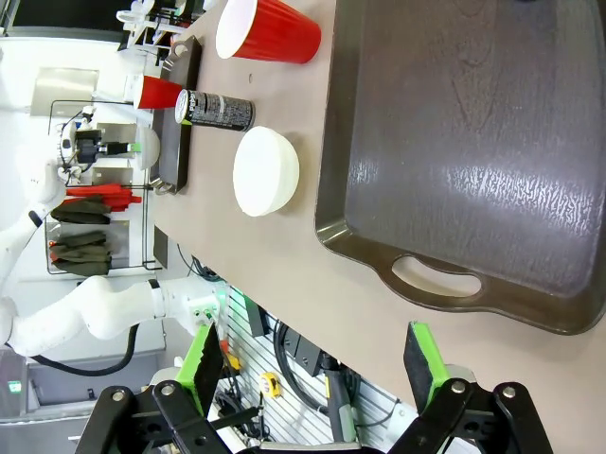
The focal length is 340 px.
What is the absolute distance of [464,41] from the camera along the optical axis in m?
0.237

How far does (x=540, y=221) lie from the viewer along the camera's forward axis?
206mm

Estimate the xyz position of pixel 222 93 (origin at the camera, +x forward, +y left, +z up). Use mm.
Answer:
(612, 158, 272)

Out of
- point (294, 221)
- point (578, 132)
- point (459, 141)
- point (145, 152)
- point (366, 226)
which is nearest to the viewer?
point (578, 132)

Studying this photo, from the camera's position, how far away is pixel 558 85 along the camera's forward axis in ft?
0.596

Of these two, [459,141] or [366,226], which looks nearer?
[459,141]

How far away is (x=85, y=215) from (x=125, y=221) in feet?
1.592

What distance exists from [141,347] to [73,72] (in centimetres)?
329.3

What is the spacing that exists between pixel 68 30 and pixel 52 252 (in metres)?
2.508

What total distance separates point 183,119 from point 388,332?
38.7cm

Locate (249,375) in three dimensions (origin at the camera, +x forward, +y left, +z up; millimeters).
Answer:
(871, 147, -382)

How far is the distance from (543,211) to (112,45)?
14.040ft

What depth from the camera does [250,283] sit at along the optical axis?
0.544 meters

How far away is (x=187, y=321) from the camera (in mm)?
929

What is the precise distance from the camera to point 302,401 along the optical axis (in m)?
0.679

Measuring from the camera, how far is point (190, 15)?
2320mm

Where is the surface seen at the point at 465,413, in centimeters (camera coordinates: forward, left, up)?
(8.6, -4.9, -5.4)

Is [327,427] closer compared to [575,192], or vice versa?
[575,192]

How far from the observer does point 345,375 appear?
21.46 inches

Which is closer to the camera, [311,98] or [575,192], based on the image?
[575,192]

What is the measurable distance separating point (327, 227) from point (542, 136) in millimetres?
230

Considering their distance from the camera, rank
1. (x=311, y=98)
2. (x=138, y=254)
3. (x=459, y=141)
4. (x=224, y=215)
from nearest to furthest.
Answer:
(x=459, y=141) → (x=311, y=98) → (x=224, y=215) → (x=138, y=254)

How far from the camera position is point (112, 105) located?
130.57 inches
